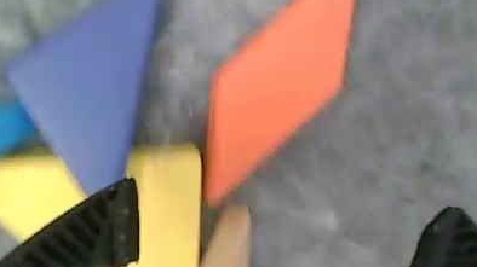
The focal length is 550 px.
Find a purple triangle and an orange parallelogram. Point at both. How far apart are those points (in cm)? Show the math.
Purple triangle: at (90, 80), depth ≈ 13.9 cm
Orange parallelogram: at (281, 80), depth ≈ 15.1 cm
Difference in the image plane ≈ 5.1 cm
Depth difference = 15.1 − 13.9 = 1.2 cm
Total distance = √(difference in the image plane² + depth difference²) = √(5.1² + 1.2²) = 5.2 cm
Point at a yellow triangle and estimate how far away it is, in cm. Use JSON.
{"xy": [151, 243], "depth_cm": 15.7}
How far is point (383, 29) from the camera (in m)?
0.161
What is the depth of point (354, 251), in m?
0.182
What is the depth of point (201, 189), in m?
0.161
